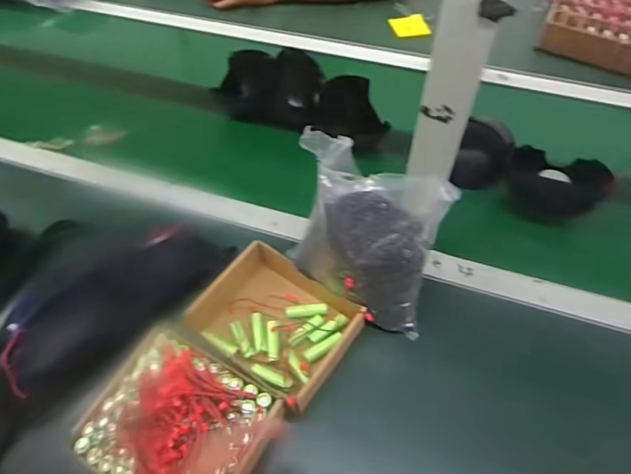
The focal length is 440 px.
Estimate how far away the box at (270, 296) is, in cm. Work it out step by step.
Edge pixels: (217, 277), (337, 365)
Real size ~ 17.6 cm
Size in the image = sqrt((337 - 217)**2 + (365 - 277)**2) = 149 px
Distance from the camera = focal length * real size / size in the image = 440 * 17.6 / 149 = 52.0 cm
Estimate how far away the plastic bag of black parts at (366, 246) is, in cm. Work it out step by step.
Edge pixels: (432, 175), (384, 330)
Real size ~ 17.3 cm
Size in the image = sqrt((432 - 384)**2 + (330 - 175)**2) = 162 px
Distance from the camera = focal length * real size / size in the image = 440 * 17.3 / 162 = 47.0 cm
